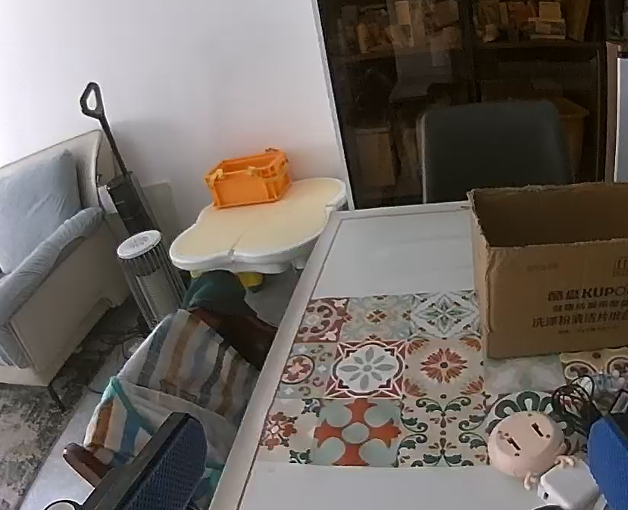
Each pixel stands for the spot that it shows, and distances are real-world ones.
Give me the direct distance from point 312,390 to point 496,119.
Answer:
869 mm
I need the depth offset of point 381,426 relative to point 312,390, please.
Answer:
-72 mm
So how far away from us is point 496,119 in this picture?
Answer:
1072 mm
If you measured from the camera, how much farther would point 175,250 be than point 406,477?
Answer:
1188 mm
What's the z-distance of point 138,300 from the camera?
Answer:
1710 mm
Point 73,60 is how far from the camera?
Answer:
1885 mm
